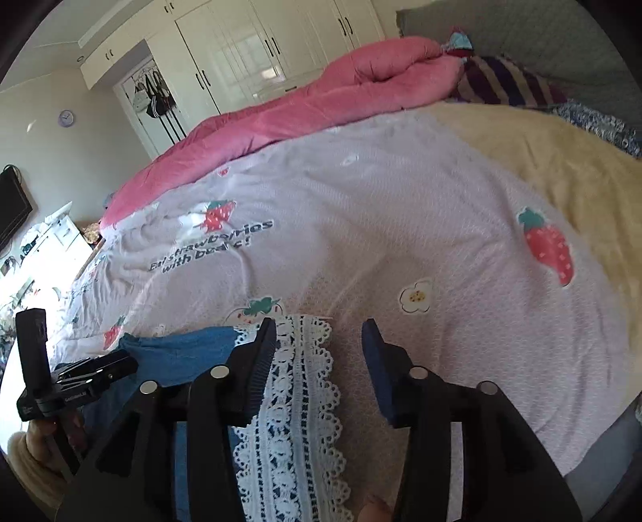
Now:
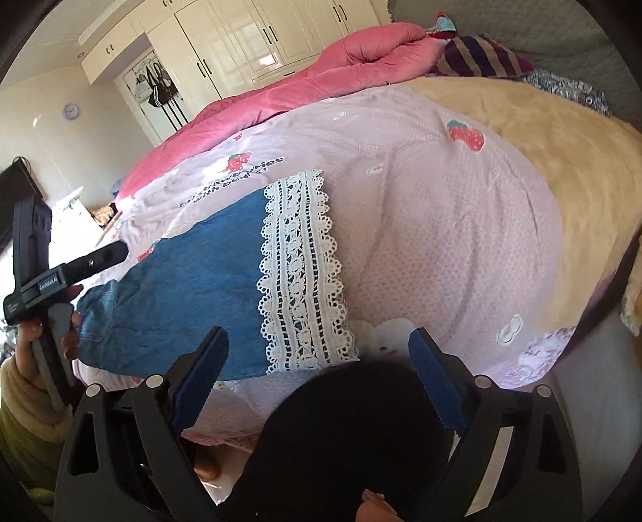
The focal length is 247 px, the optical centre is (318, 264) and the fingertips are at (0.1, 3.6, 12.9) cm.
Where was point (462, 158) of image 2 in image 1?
[548, 302]
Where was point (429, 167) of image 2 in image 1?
[503, 317]
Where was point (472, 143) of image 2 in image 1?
[558, 264]
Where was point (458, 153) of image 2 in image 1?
[544, 292]
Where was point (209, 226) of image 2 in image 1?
[166, 354]
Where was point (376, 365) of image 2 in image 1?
out of view
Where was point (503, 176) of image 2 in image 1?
[592, 341]
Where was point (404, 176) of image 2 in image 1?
[463, 334]
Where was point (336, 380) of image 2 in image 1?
out of view
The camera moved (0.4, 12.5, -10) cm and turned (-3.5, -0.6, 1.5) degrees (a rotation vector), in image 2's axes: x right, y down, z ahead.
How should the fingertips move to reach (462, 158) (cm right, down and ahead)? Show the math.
Match in image 1: (548, 302)
Lens distortion: too large to triangulate
Depth by eye ≈ 20.6 cm
Right of the camera ≈ 14.8 cm
Down from the camera ≈ -11.0 cm
Offset = (right, down, depth) - fingertips = (14.8, -11.0, 20.6) - (0.1, 3.6, 12.9) = (14.7, -14.6, 7.7) cm
Between the fingers? no
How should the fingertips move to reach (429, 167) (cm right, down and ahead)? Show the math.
Match in image 1: (503, 317)
Lens distortion: too large to triangulate
Depth by eye ≈ 22.1 cm
Right of the camera ≈ 11.4 cm
Down from the camera ≈ -10.0 cm
Offset = (right, down, depth) - fingertips = (11.4, -10.0, 22.1) - (0.1, 3.6, 12.9) = (11.3, -13.6, 9.2) cm
Between the fingers? no
